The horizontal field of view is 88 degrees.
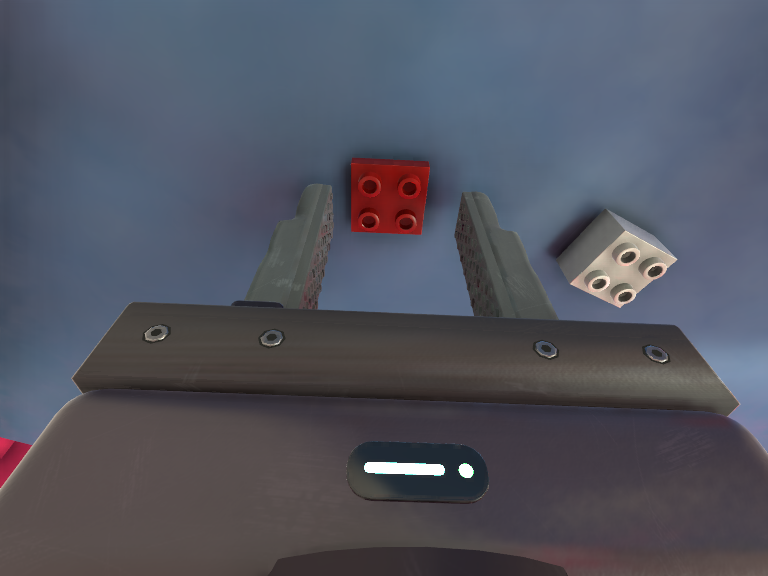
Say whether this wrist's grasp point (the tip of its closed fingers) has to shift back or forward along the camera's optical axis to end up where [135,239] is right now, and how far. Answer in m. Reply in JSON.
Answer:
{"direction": "forward", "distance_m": 0.027}

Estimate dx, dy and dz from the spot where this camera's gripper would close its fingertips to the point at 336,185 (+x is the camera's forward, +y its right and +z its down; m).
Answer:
(0.010, -0.025, -0.013)

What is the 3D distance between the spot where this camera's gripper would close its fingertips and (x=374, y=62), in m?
0.053

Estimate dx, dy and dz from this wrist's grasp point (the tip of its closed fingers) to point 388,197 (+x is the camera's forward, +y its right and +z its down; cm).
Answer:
(0.6, -0.3, -0.7)

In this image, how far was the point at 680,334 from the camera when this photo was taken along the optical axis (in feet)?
0.257

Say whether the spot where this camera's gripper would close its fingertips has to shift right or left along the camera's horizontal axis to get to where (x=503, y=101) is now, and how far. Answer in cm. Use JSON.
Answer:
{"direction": "right", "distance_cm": 4.0}

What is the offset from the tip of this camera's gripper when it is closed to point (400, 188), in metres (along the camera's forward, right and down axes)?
(-0.001, 0.002, -0.009)

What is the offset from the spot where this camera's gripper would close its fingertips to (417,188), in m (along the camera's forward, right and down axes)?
(-0.001, 0.009, -0.009)

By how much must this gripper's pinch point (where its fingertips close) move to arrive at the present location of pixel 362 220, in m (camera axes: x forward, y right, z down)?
(0.011, -0.014, 0.002)

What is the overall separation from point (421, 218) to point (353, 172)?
35mm

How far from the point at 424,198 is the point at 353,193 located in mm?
30

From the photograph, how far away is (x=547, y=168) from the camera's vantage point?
16.5cm

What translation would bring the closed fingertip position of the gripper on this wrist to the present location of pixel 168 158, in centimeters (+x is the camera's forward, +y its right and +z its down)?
(0.2, -9.3, -2.2)

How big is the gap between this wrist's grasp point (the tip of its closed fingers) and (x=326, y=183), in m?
0.033

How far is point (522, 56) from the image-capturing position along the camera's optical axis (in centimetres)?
14.0

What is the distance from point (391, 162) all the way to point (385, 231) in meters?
0.031

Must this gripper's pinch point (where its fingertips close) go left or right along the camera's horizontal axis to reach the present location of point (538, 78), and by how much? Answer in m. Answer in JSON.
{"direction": "right", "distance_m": 0.051}

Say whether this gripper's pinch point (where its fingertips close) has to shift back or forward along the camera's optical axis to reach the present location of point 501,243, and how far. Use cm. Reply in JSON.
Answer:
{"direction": "back", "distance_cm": 3.6}

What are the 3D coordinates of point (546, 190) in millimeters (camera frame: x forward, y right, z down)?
(171, 70, -42)

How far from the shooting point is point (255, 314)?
0.077m
